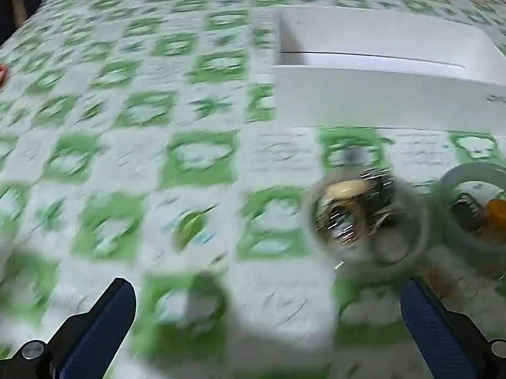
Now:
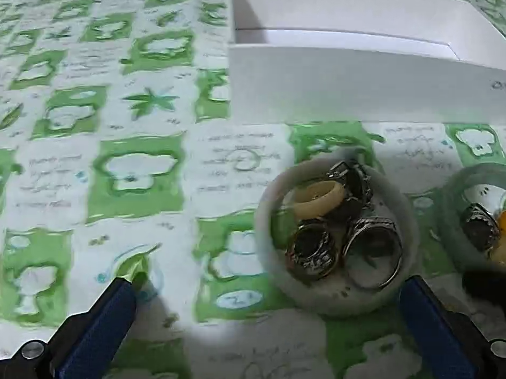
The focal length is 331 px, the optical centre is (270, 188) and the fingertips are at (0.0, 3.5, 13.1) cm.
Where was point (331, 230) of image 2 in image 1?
[354, 212]
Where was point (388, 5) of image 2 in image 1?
[412, 33]
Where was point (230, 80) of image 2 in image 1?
[275, 93]
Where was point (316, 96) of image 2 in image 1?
[342, 107]
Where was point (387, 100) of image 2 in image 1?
[401, 111]
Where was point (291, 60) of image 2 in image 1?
[325, 79]
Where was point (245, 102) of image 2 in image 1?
[286, 109]
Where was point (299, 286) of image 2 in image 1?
[318, 243]
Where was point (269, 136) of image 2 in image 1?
[302, 135]
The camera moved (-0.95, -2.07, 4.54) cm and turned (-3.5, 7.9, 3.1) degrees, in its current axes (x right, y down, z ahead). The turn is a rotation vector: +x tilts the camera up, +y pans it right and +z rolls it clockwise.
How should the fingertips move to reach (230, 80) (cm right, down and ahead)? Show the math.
Match in image 1: (275, 93)
Lens distortion: too large to triangulate
Depth by eye ≈ 13.8 cm
Right of the camera ≈ -1.7 cm
Down from the camera ≈ -4.7 cm
Offset = (right, down, depth) - fingertips = (-1.7, -4.7, 13.8) - (0.0, 3.5, 13.1) = (-1.7, -8.2, 0.7) cm
Between the fingers? no
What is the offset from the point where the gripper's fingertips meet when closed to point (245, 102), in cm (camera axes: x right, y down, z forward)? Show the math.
Match in image 1: (286, 109)
Lens distortion: small
With the camera's turn undone = (286, 109) rotated by (3.5, -7.9, -3.1) degrees = (235, 87)
Disparity in y = 87 - 102 = -15 px
Pixels from centre = 87 - 188 = -101 px
Depth = (focal length · move down - pixels from centre · move ahead) / disparity = (331 · (-2.07) - (-101) · 4.54) / (-15) = (-685.17 - (-458.54)) / (-15) = -226.63 / (-15) = 15.1 cm
Right of the camera = (x - centre x) · depth / focal length = (245 - 270) · 15.1 / 331 = -1.1 cm
Down from the camera = (y - centre y) · depth / focal length = (102 - 188) · 15.1 / 331 = -3.9 cm
Offset = (right, down, depth) - fingertips = (-1.1, -3.9, 15.1) - (0.0, 3.5, 13.1) = (-1.1, -7.4, 2.0) cm
Between the fingers? no
